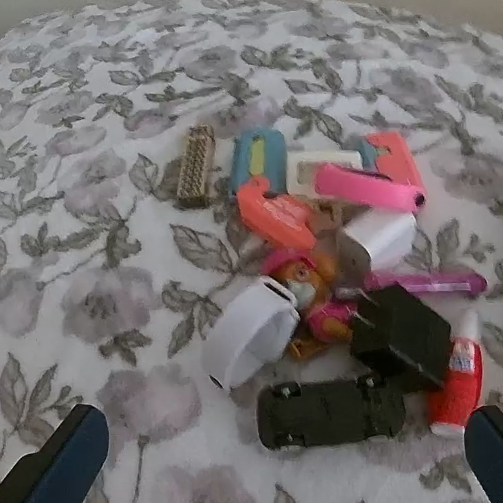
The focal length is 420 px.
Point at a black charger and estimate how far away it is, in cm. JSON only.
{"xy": [400, 338], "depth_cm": 19.7}
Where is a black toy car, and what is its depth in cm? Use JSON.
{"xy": [331, 412], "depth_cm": 20.1}
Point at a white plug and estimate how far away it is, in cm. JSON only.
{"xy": [376, 245], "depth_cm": 22.9}
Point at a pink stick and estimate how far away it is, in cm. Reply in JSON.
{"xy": [369, 190], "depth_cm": 22.6}
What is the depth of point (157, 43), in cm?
43.7
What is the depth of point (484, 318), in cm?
24.5
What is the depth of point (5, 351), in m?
0.250
